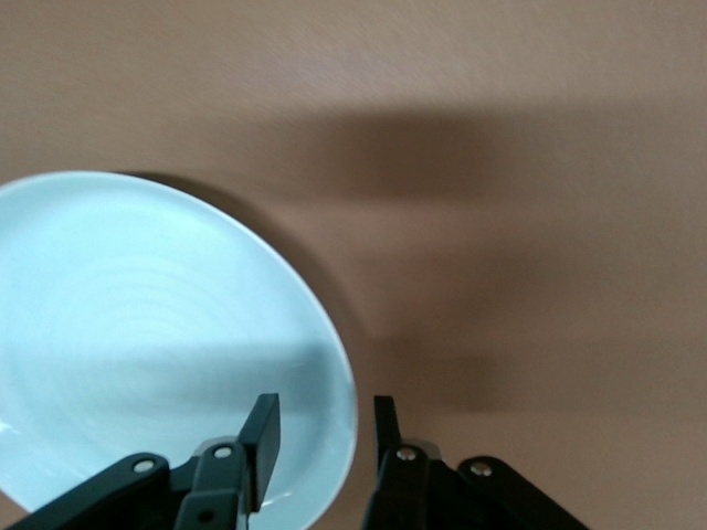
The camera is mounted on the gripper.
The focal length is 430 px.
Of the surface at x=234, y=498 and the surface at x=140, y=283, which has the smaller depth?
the surface at x=234, y=498

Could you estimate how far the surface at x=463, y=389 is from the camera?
0.174 m

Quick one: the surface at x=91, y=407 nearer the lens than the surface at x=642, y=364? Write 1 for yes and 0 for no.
0

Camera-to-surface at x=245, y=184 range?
0.157 m

